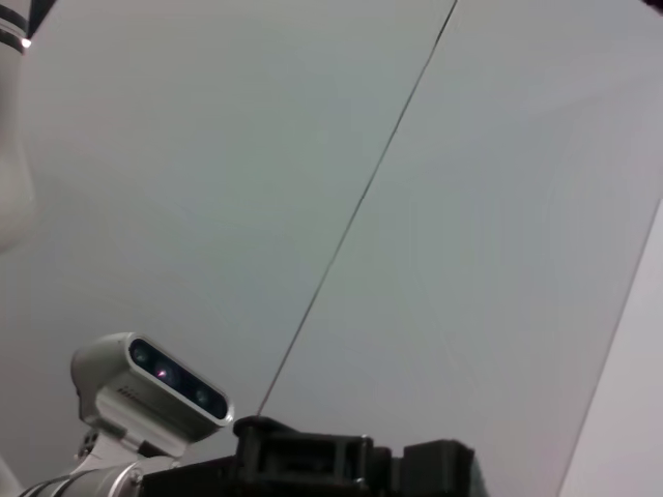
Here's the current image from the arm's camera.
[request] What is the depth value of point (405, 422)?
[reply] 75.2 cm.
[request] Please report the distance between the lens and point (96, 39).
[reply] 69.6 cm.
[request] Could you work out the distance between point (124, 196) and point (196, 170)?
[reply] 8.2 cm.
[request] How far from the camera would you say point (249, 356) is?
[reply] 71.2 cm.
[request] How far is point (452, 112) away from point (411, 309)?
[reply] 25.5 cm.
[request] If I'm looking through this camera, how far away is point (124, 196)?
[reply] 69.3 cm.
